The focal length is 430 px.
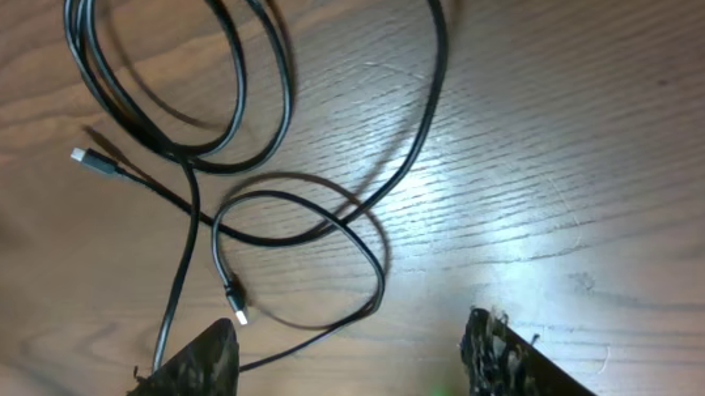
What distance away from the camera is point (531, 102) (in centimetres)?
19.7

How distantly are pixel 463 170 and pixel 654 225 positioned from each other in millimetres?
98

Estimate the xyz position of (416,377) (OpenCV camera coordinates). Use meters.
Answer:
(0.051, 0.142, 0.337)

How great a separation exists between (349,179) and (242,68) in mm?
84

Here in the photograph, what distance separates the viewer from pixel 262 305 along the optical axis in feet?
1.099

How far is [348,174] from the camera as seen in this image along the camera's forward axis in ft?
0.803

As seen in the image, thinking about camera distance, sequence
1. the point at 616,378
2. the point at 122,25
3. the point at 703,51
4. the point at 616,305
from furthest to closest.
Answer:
the point at 616,378 > the point at 616,305 > the point at 122,25 > the point at 703,51

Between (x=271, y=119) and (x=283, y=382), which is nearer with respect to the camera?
(x=271, y=119)

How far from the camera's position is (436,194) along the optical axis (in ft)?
0.780

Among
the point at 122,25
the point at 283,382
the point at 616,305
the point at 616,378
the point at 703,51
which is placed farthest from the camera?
the point at 283,382

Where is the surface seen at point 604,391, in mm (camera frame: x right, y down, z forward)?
(172, 132, 292)

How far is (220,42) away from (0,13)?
5.62 inches

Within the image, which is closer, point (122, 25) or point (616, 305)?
point (122, 25)

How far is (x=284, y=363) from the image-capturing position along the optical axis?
37.5 centimetres

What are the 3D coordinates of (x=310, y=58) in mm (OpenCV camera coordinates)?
(-21, -70, 211)

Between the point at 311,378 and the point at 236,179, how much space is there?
0.208 metres

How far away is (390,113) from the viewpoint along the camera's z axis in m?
0.217

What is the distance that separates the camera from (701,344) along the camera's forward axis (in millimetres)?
250

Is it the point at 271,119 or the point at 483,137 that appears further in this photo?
the point at 271,119

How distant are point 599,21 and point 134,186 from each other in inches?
11.41

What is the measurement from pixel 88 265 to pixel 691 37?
434 millimetres

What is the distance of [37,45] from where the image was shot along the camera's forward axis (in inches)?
9.71

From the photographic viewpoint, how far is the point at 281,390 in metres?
0.401
